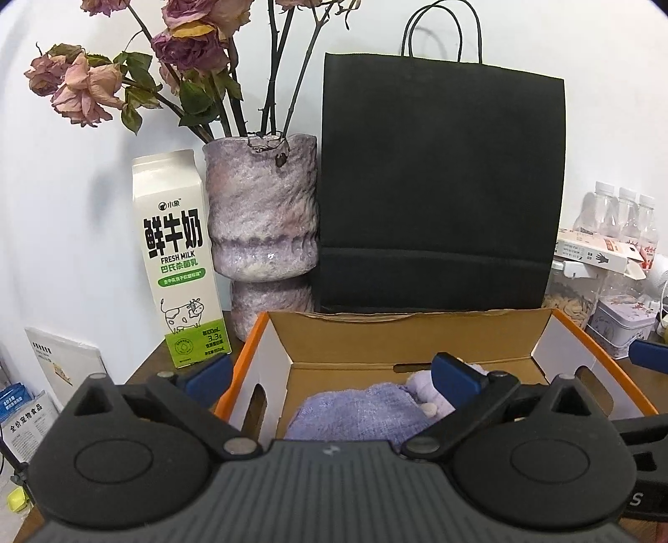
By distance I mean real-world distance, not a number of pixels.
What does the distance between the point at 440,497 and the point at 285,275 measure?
0.283 meters

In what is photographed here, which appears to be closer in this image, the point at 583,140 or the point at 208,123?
the point at 208,123

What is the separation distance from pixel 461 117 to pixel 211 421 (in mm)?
301

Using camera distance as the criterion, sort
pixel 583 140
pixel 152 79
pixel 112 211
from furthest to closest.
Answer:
1. pixel 112 211
2. pixel 583 140
3. pixel 152 79

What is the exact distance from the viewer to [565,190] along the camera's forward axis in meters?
0.353

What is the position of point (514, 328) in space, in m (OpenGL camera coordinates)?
(0.201, -0.056, -0.302)

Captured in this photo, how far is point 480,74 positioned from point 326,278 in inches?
10.35

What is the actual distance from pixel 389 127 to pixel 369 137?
21mm

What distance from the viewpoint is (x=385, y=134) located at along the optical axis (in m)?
0.268

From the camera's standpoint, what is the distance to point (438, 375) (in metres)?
0.131

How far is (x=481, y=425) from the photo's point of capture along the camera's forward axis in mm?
67

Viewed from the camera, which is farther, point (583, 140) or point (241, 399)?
point (583, 140)

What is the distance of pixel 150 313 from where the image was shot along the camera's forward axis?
0.509 metres

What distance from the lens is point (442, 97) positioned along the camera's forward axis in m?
0.246

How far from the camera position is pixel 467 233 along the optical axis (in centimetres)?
28.7

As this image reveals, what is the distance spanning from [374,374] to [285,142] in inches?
9.74

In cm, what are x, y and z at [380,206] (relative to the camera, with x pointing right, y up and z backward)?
(4.6, 6.9, -29.2)

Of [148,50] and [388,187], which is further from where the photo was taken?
[148,50]

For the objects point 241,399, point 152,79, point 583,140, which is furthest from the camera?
point 583,140

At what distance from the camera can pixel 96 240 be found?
0.466m

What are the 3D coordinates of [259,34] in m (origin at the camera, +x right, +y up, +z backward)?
(-0.099, 0.333, -0.319)

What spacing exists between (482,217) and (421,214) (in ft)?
0.204

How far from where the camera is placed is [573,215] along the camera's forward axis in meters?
0.365
